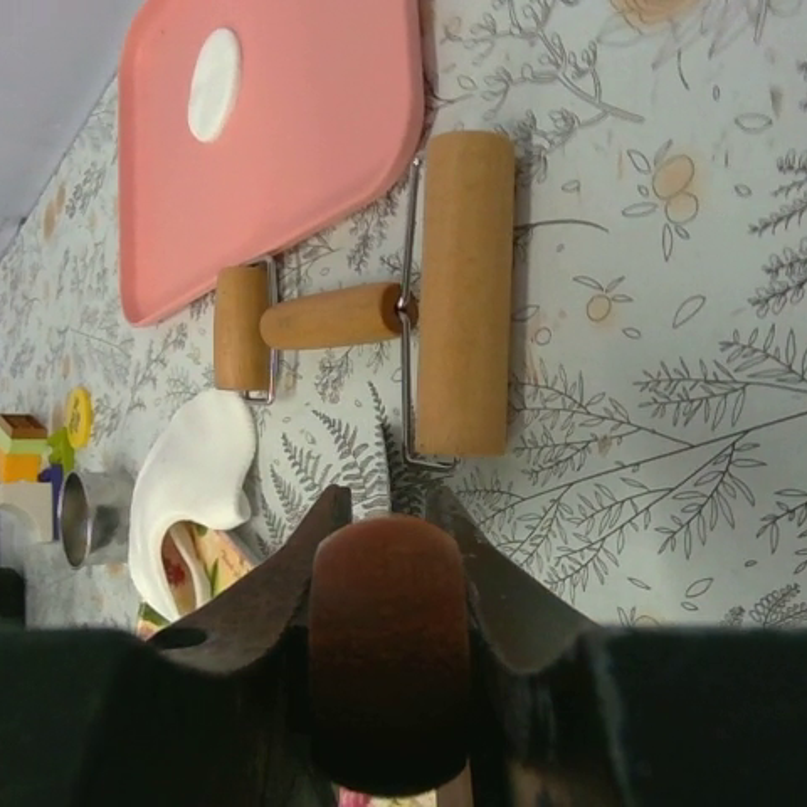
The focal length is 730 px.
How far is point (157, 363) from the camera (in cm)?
48.6
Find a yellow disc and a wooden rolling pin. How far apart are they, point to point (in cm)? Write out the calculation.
Yellow disc: pixel (76, 404), depth ≈ 60.6 cm
Wooden rolling pin: pixel (468, 247), depth ≈ 23.4 cm
Difference in the image plane ≈ 29.3 cm
Depth difference = 60.6 - 23.4 = 37.2 cm
Straight-line distance = √(difference in the image plane² + depth difference²) = √(29.3² + 37.2²) = 47.4 cm
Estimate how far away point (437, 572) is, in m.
0.097
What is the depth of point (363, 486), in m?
0.310
